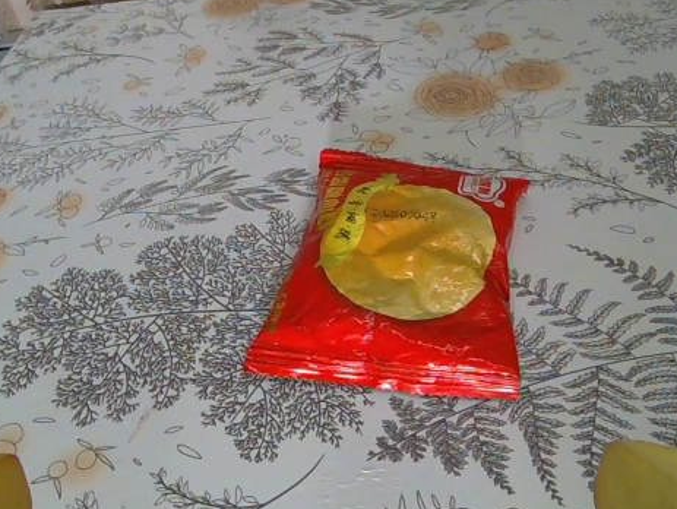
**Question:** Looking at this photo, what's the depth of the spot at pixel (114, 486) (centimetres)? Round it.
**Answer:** 17 cm.

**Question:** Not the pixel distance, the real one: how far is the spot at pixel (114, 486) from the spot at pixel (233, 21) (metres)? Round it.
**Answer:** 0.30 m.

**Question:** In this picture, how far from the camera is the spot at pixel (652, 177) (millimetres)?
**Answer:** 241 mm.

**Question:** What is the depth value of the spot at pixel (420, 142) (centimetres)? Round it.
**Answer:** 27 cm.

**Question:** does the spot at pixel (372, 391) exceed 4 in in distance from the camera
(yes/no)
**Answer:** Yes.

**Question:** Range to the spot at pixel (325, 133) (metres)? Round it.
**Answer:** 0.28 m.

